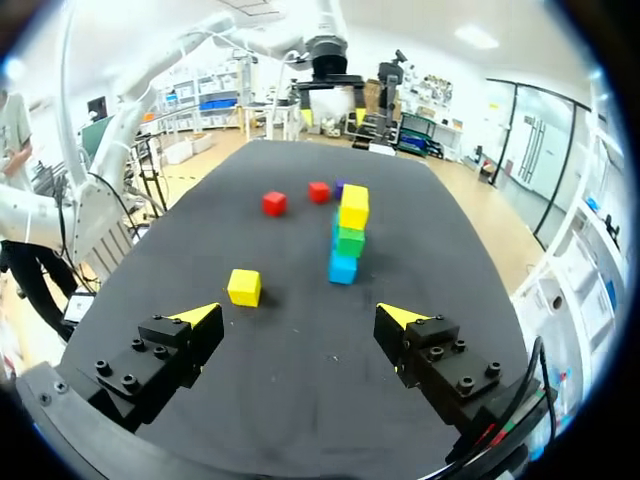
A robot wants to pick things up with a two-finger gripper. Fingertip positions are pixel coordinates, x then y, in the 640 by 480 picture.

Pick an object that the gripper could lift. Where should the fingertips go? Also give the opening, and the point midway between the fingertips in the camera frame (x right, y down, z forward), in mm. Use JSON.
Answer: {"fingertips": [[330, 220], [371, 227]], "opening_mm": 54, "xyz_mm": [57, -12, 266]}

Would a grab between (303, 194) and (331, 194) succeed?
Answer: Yes

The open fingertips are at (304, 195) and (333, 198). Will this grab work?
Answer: Yes

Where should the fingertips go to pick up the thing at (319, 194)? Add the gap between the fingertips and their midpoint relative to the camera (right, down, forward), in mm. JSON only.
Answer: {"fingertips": [[304, 194], [333, 197]], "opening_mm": 59, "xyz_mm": [24, -74, 417]}

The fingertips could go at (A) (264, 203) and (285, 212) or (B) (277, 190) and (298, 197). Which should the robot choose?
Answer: A

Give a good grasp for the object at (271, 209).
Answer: [[262, 216], [291, 203]]

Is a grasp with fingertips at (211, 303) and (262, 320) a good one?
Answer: No

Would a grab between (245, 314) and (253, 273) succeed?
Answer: Yes

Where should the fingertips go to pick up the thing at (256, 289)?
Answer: [[226, 290], [269, 294]]

